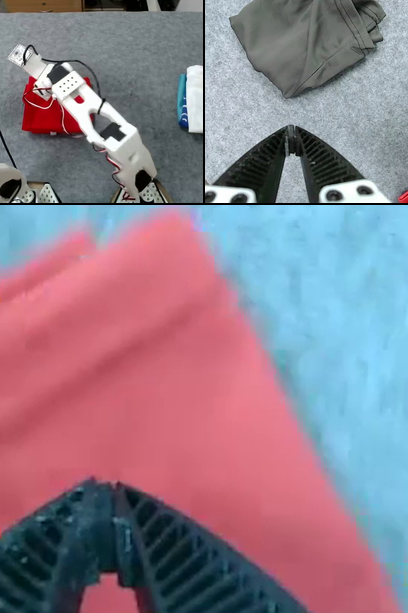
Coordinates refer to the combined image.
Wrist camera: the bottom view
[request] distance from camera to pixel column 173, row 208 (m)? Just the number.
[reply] 0.181
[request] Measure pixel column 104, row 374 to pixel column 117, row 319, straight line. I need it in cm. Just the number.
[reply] 1.5
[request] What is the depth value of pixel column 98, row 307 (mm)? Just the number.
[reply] 176
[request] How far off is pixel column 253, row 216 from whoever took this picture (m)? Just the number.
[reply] 0.185
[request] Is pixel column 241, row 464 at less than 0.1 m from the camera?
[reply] Nope.
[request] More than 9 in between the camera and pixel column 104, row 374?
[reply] Nope.
